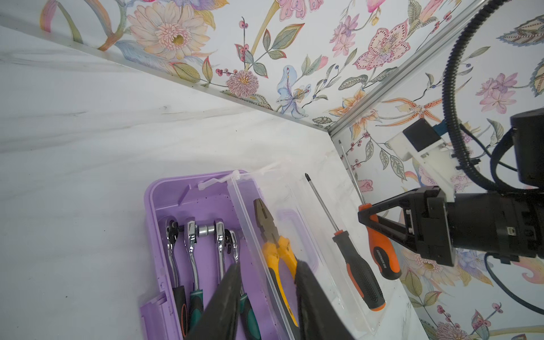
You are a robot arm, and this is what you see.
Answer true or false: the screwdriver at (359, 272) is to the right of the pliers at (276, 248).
true

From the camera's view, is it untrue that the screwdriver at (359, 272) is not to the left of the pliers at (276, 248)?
no

